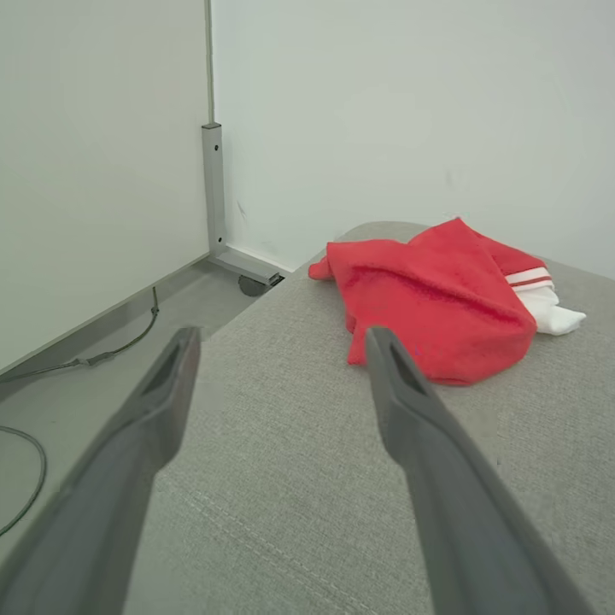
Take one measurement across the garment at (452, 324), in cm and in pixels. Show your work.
Physical size ~ 12.6 cm
Edge pixels: (433, 226), (464, 385)
Size in pixels = sqrt((464 - 433)**2 + (385 - 226)**2) = 162 px
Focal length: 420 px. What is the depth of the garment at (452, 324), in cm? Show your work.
Depth = focal length * physical size / size in pixels = 420 * 12.6 / 162 = 32.7 cm
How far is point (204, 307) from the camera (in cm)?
94.5
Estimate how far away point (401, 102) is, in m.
0.66
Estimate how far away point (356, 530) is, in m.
0.24
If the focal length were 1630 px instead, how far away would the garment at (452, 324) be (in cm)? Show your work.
Depth = focal length * physical size / size in pixels = 1630 * 12.6 / 162 = 126.8 cm
